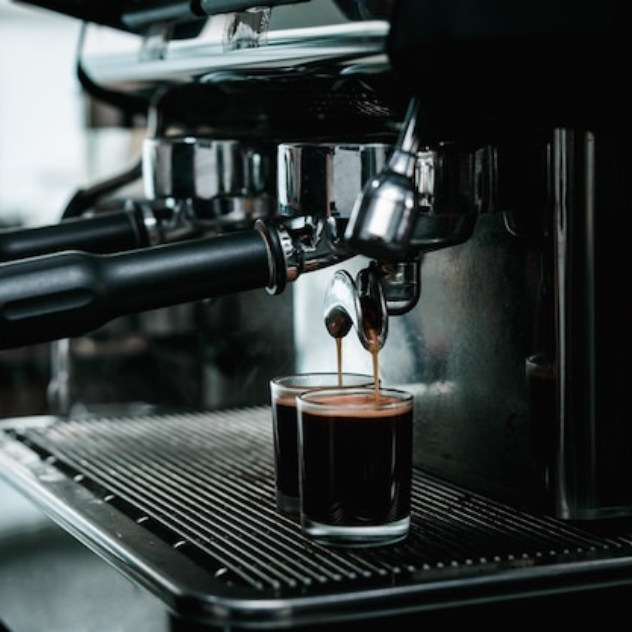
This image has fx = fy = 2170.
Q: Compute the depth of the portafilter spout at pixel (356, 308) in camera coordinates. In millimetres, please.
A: About 875 mm.
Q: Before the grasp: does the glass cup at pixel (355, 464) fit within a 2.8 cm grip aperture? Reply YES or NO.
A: NO.
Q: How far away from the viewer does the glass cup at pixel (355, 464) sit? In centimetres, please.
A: About 83.6 cm.
